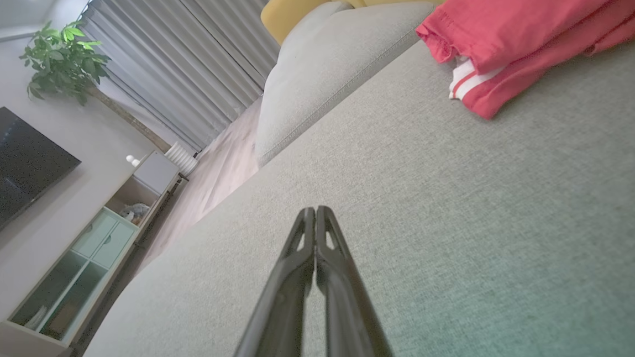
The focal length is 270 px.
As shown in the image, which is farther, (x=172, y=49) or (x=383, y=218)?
(x=172, y=49)

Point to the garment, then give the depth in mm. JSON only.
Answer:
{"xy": [517, 23], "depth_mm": 171}

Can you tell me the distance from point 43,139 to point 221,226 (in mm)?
2934

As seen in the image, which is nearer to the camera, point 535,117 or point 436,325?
point 436,325

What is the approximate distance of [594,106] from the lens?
0.145 meters

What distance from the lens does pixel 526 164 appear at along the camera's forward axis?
0.486 feet

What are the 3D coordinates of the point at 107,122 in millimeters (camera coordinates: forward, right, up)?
(3011, -2369, 635)

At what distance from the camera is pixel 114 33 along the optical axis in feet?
10.545

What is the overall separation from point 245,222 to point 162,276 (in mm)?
203

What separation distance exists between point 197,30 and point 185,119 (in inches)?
45.78

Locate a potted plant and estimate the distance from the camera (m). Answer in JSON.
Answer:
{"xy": [64, 62], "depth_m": 2.521}

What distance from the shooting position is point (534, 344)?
10.2cm

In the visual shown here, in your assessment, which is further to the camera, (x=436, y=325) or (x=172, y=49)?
(x=172, y=49)

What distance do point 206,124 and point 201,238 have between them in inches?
150.86

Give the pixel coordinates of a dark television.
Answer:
(3, 178)

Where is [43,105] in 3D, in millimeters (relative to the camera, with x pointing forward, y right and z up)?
(2492, -2620, 707)

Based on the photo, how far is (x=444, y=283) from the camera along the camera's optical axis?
136 millimetres

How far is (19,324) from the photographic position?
1414mm

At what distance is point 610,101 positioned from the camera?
0.462 feet

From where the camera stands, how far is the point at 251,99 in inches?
146.93

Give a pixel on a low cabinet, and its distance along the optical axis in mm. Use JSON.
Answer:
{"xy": [80, 261], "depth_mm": 1768}
